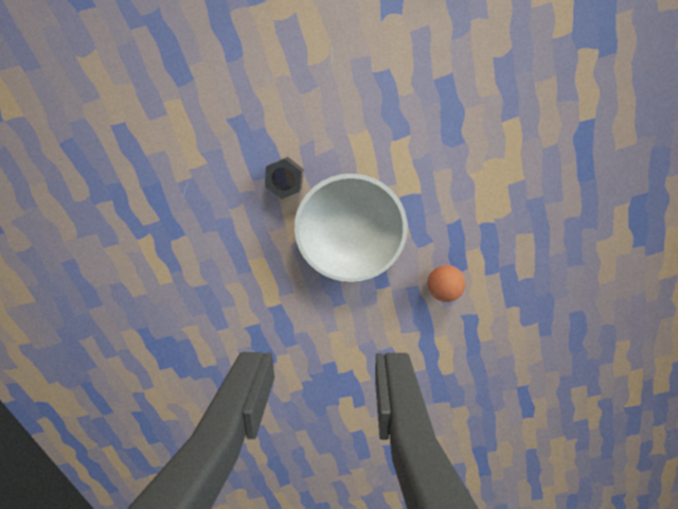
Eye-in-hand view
What's the distance from my viewpoint to the bowl located at (x=351, y=227)? Report lengths in meters. 0.275
distance camera the nut located at (x=279, y=188)
Report lengths in meters. 0.260
Need depth of the spot at pixel (x=311, y=477) from the camera. Report lengths in meters. 0.388
